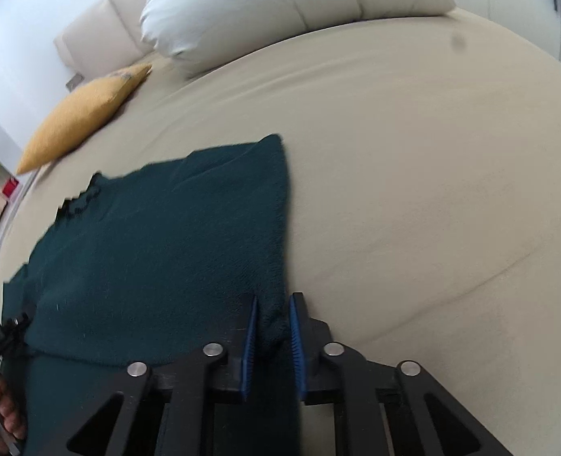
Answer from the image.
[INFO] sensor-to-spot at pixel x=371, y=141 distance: 16.0 centimetres
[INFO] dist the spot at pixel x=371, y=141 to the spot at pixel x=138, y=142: 30.6 centimetres
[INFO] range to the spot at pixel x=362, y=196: 14.0 centimetres
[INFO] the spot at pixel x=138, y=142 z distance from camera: 30.0 centimetres
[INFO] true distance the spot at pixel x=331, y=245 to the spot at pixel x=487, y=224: 9.3 centimetres
